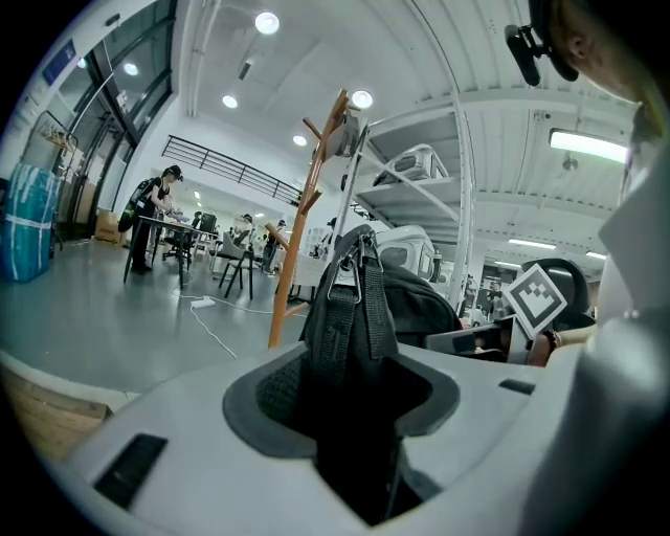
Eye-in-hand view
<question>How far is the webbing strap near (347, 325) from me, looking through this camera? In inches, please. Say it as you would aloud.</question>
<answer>Four inches</answer>
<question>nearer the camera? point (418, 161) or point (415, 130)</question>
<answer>Point (418, 161)</answer>
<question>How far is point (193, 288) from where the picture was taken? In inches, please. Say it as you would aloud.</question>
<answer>Sixty-three inches</answer>
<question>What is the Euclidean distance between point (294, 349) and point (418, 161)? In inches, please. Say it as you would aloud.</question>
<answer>Thirty-one inches</answer>
